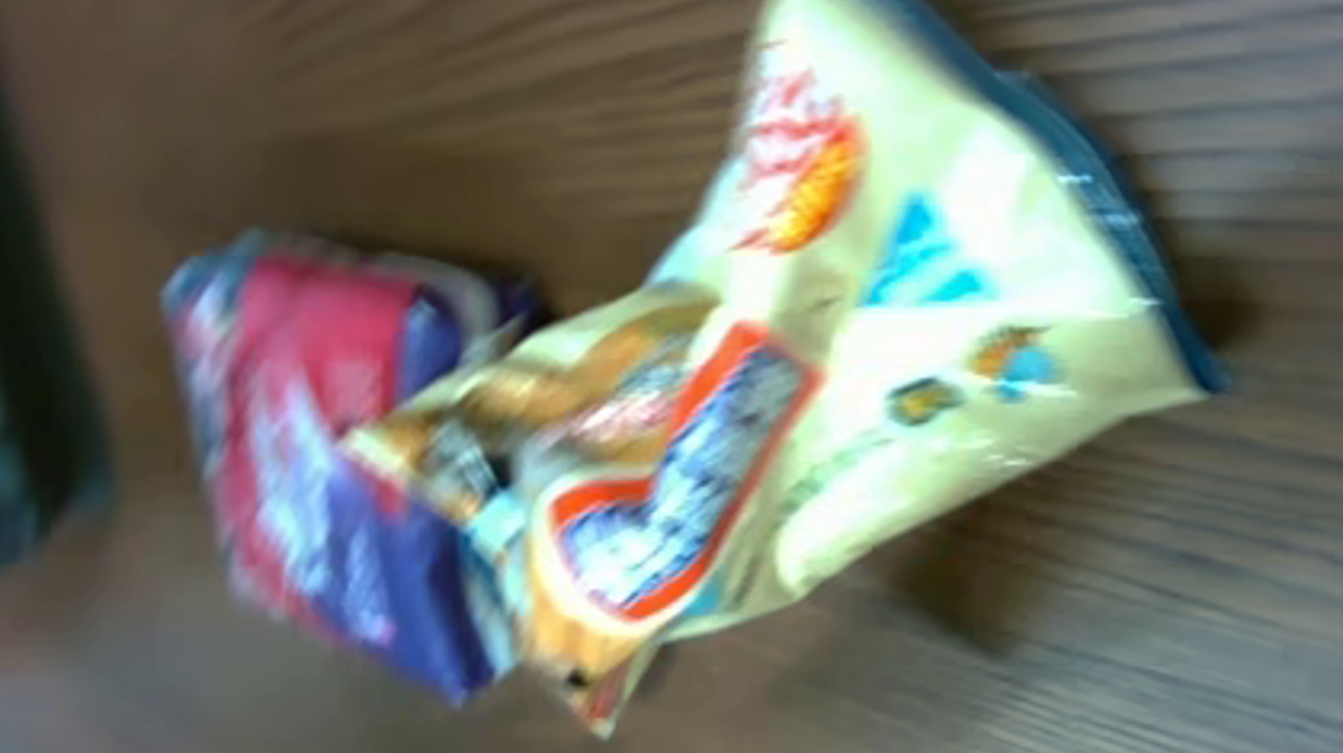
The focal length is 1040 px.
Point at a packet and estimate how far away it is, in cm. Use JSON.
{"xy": [902, 322], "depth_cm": 23.5}
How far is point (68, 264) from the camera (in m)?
0.472
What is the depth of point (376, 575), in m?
0.329
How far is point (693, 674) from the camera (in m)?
0.349
